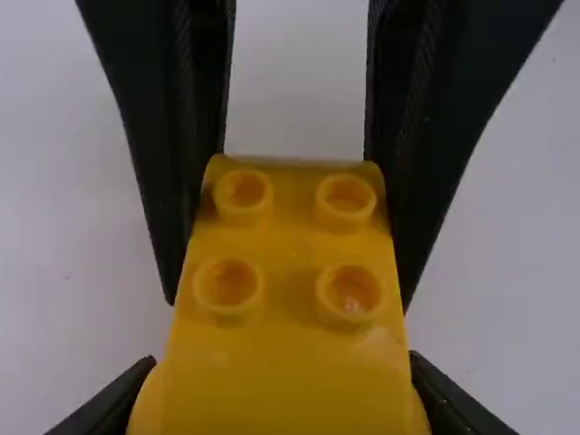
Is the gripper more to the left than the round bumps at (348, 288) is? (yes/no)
yes
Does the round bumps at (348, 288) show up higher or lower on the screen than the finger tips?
higher
